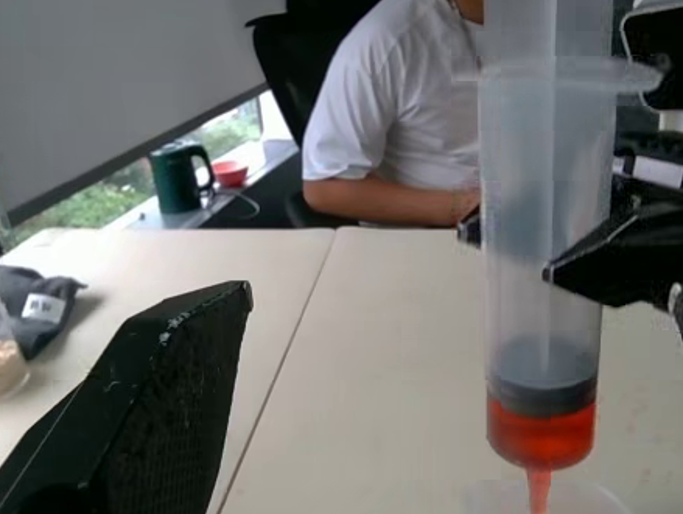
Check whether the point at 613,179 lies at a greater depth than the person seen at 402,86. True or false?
False
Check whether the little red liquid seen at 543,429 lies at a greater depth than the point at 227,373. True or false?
True
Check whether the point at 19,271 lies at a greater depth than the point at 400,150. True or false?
False
